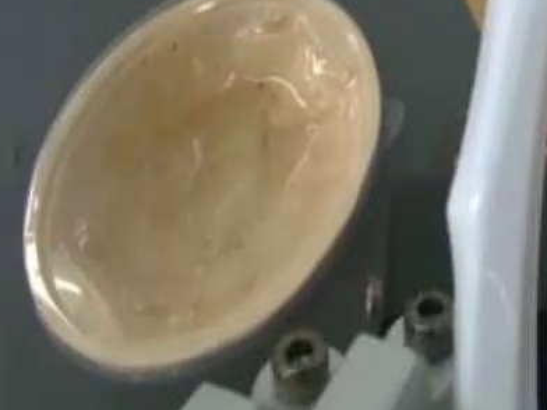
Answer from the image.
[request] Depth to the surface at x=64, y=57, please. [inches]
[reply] It's roughly 19.3 inches from the lens.
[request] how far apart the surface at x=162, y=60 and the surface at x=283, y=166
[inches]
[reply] That's roughly 3.6 inches.
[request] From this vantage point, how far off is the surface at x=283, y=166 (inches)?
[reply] The surface at x=283, y=166 sits about 18.0 inches away.
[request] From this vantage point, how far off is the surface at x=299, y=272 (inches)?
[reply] I'd say 15.4 inches.
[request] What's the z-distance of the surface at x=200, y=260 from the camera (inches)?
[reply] About 17.3 inches.
